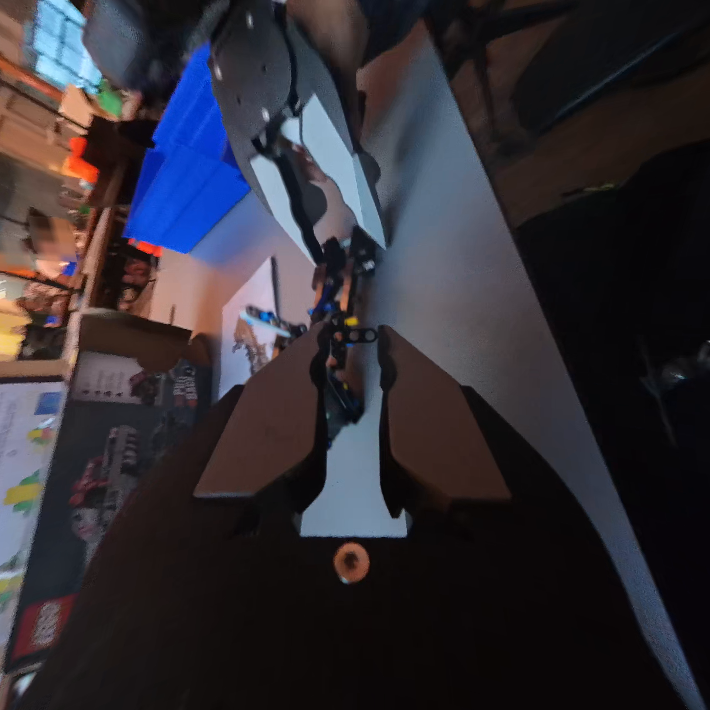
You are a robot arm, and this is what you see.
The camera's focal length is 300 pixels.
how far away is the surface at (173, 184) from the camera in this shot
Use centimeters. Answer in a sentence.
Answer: From the lens, the surface at (173, 184) is about 42.9cm away.
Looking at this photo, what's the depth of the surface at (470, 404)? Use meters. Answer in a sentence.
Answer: The surface at (470, 404) appears at a camera distance of 0.087m.
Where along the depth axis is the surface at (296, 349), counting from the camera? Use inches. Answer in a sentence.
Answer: The camera is separated from the surface at (296, 349) by 4.4in.
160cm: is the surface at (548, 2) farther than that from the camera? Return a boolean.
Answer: False
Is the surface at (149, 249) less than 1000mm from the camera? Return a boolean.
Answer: False
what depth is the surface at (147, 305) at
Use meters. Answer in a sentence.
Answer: From where the picture was taken, the surface at (147, 305) is about 4.056m away.
